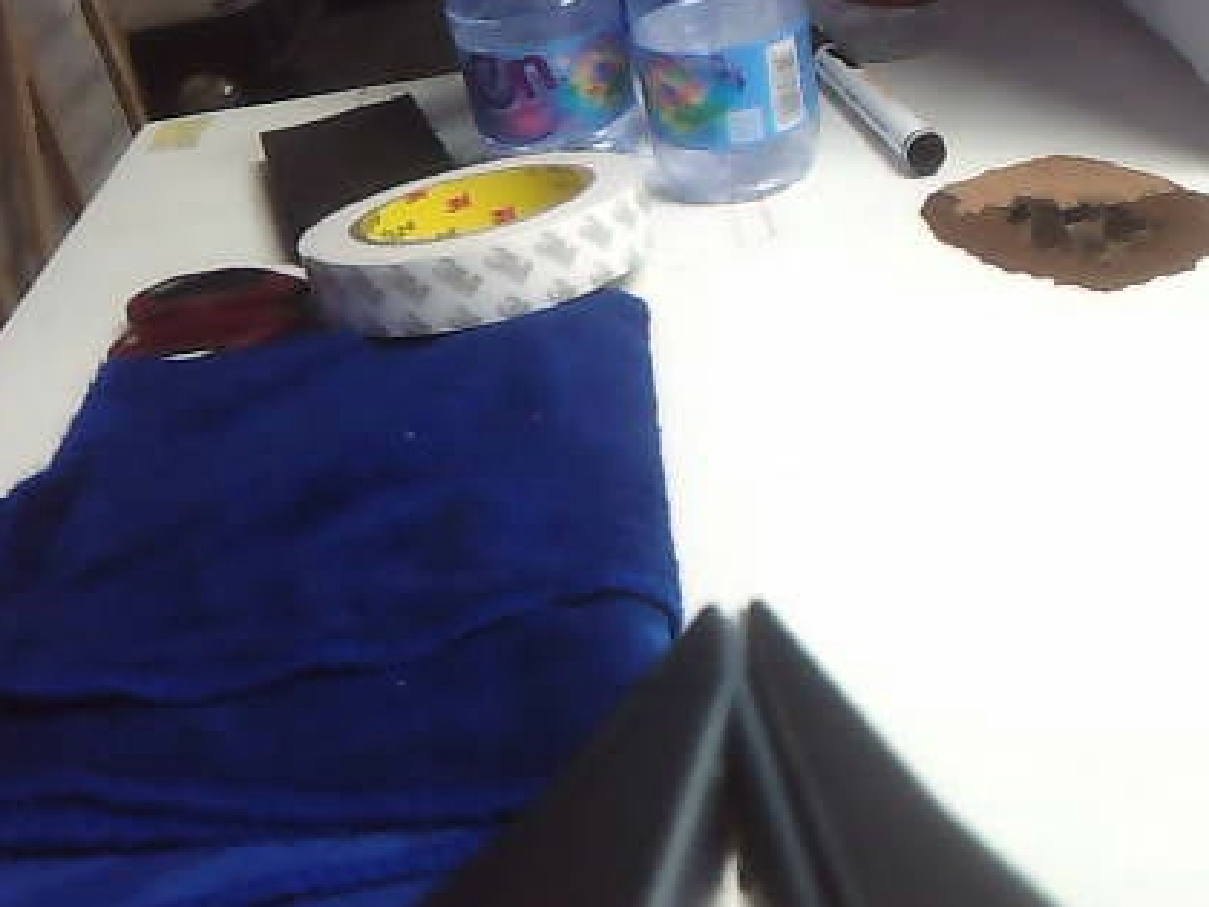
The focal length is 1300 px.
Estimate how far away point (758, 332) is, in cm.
42.0
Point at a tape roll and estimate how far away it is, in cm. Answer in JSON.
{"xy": [493, 243], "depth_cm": 39.5}
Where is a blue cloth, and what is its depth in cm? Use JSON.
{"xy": [162, 718], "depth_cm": 27.8}
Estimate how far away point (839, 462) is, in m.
0.36
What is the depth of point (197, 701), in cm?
28.0
